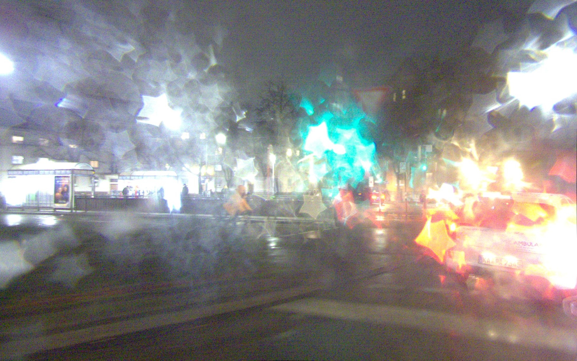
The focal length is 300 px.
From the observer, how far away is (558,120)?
2948 cm

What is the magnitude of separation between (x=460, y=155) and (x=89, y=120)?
5769 cm

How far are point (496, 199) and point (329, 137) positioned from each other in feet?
11.3

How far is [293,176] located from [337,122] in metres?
44.7

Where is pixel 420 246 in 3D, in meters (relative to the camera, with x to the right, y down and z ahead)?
(5.71, 2.68, 12.98)

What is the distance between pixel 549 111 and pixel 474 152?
288 inches

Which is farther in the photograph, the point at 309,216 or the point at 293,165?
the point at 293,165

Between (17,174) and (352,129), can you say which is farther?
(17,174)

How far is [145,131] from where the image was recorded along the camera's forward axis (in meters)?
55.8

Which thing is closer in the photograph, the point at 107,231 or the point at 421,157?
the point at 107,231

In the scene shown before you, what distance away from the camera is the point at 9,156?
44167 millimetres

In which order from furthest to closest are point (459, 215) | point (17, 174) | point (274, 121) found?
point (274, 121)
point (17, 174)
point (459, 215)

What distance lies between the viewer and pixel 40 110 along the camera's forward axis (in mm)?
49628

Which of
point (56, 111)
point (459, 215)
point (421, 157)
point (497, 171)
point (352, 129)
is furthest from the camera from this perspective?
point (56, 111)

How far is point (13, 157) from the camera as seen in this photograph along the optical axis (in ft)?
147

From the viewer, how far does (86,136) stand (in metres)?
51.1

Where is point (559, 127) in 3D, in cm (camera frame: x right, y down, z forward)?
(3031, -602, 3339)

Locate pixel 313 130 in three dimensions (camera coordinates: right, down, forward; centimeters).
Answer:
(230, -514, 3029)

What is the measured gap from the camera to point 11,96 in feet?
156

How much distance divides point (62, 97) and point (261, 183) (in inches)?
1340

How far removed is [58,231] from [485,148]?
35950 mm

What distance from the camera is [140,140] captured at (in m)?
55.4

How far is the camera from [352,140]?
6.54 metres
